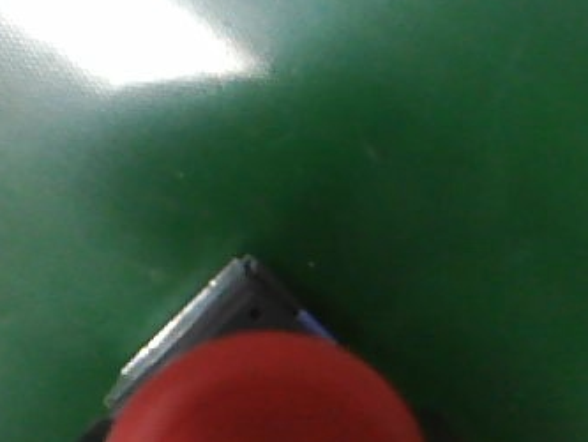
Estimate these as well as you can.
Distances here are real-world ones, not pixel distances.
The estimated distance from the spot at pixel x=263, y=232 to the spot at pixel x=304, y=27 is 39 mm.
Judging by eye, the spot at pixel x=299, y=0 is 163 mm from the camera.
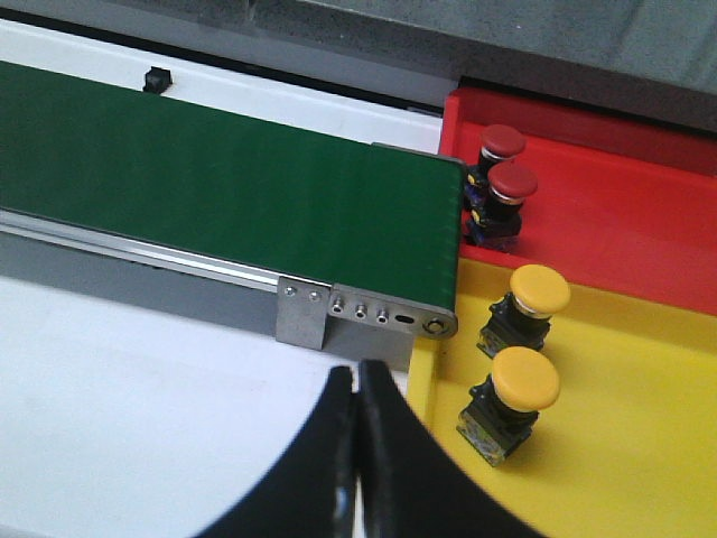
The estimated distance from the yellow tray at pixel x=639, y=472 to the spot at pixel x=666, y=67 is 393 mm.
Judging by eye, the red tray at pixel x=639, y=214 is 529 mm from the camera.
